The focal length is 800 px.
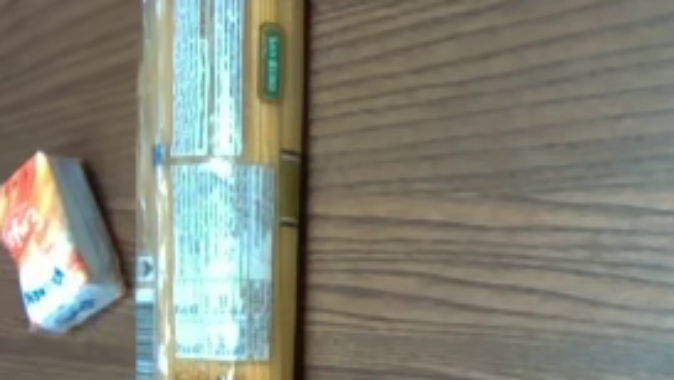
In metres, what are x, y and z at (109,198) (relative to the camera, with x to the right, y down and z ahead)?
(-0.110, 0.006, 0.436)

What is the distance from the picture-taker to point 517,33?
0.318 metres

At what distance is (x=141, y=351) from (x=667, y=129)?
0.789 feet

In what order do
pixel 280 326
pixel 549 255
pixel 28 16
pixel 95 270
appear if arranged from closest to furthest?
pixel 549 255, pixel 280 326, pixel 95 270, pixel 28 16

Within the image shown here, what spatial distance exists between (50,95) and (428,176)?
0.767 ft

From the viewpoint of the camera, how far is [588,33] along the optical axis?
0.300 metres

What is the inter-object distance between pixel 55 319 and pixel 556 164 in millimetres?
259

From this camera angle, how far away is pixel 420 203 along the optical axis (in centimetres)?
33.3

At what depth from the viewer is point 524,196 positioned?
1.008 feet

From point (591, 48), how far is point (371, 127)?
0.100m

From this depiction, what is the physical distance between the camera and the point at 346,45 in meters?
0.363

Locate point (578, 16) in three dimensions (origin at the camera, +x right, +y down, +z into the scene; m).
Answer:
(0.093, -0.067, 0.303)

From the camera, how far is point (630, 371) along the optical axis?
0.275 m

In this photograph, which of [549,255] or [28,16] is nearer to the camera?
[549,255]

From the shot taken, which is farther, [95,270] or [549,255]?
[95,270]

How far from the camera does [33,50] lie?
0.480m

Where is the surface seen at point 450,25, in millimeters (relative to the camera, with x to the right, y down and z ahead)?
(48, -67, 335)

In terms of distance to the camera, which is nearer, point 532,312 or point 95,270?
point 532,312

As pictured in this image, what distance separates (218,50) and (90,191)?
0.415ft

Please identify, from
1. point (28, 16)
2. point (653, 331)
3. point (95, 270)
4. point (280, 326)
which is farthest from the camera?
point (28, 16)

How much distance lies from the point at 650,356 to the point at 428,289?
9.5cm

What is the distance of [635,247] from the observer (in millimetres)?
280

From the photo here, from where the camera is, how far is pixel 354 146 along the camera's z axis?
1.166ft
